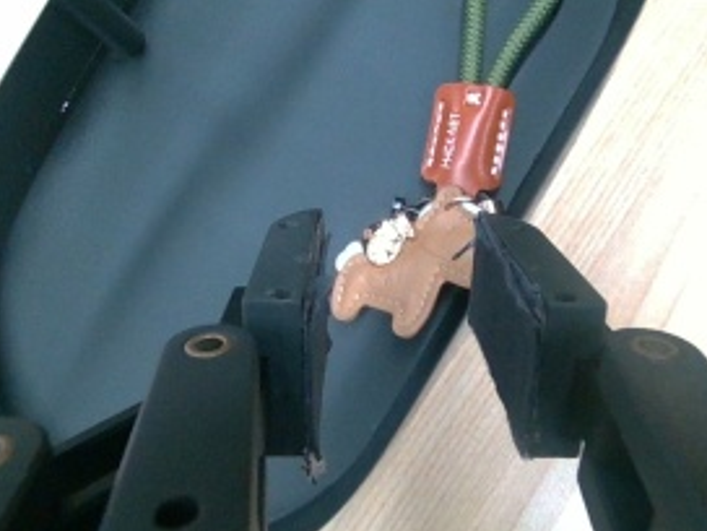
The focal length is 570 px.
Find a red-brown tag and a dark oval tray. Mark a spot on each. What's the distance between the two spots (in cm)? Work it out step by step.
Red-brown tag: at (471, 105), depth ≈ 18.0 cm
Dark oval tray: at (139, 157), depth ≈ 19.8 cm
Offset across the image ≈ 11.4 cm
Depth offset = 19.8 - 18.0 = 1.8 cm
Straight-line distance = √(offset across the image² + depth offset²) = √(11.4² + 1.8²) = 11.5 cm
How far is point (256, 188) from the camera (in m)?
0.196
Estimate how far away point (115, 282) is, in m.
0.198
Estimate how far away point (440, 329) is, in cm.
18.7
